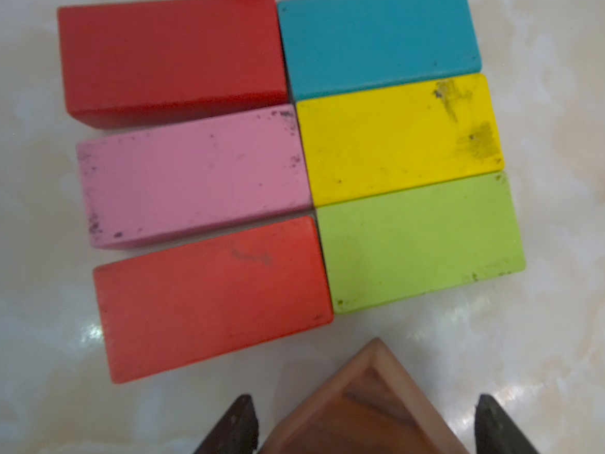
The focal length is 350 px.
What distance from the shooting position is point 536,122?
0.11 meters

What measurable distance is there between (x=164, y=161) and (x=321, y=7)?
6.2cm

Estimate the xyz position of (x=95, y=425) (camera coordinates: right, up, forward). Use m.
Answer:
(-0.058, -0.054, 0.116)

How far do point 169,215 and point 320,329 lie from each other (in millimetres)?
54

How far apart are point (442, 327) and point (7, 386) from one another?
0.426ft

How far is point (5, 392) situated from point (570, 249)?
0.18m

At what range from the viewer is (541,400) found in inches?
4.14

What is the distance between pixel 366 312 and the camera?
112mm

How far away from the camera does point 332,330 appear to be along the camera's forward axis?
112mm

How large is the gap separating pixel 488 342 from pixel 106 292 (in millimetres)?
114

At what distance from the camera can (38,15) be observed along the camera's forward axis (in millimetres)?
126

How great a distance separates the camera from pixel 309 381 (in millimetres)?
112

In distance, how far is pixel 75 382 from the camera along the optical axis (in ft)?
0.39

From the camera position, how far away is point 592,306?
0.11 meters

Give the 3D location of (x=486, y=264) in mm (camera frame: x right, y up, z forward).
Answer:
(55, -10, 95)

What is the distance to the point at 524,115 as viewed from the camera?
11.2 cm

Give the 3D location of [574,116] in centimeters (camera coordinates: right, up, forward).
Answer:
(10.0, 3.8, 11.1)
